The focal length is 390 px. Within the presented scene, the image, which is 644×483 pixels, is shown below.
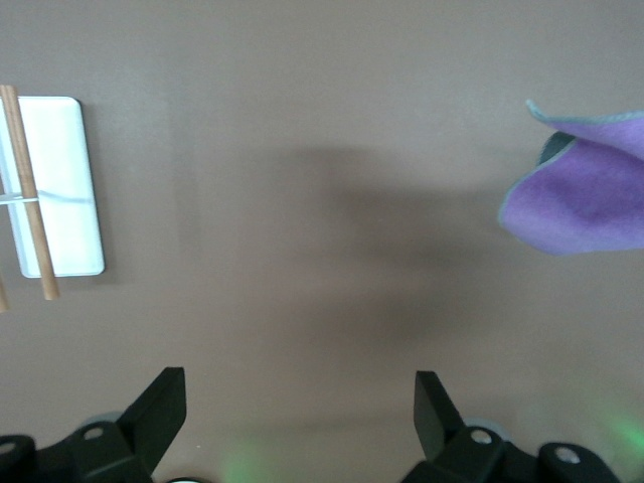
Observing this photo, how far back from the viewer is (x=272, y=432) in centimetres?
66.8

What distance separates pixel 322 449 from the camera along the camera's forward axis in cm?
69.1

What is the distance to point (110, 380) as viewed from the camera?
602 millimetres

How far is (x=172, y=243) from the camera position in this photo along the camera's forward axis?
1.857 feet

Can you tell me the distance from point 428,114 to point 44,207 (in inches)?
21.78

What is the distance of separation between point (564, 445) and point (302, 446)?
2.179 ft

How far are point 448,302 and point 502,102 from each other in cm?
32.7

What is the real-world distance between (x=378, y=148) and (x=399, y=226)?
12.5 centimetres

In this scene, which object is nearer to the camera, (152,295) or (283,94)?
(283,94)

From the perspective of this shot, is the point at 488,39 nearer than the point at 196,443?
Yes

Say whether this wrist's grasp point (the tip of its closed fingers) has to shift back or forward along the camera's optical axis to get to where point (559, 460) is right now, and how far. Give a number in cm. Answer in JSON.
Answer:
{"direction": "back", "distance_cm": 7.0}

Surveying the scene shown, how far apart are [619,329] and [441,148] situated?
50.2 centimetres

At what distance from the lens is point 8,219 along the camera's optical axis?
0.524 meters

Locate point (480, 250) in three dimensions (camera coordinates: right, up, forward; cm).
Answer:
(25.6, -0.7, 64.2)

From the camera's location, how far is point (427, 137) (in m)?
0.584

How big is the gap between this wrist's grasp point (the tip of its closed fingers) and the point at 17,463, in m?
0.096

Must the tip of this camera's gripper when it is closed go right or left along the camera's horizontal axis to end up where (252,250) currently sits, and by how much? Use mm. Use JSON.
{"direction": "left", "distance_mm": 99}

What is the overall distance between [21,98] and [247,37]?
29.5cm

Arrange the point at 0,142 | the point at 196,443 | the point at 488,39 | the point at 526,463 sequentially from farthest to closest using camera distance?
the point at 196,443 > the point at 488,39 > the point at 0,142 > the point at 526,463

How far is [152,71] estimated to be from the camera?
1.669 feet

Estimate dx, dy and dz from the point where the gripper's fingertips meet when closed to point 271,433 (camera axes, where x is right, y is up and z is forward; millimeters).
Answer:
(-83, -260, 504)

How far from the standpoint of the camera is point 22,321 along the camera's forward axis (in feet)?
1.840

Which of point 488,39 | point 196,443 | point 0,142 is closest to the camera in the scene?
point 0,142

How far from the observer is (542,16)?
0.565 meters

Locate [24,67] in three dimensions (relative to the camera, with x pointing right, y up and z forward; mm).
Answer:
(-377, 223, 486)

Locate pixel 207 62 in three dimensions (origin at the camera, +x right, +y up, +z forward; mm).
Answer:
(-156, 243, 516)

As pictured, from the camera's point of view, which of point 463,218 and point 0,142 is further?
point 463,218
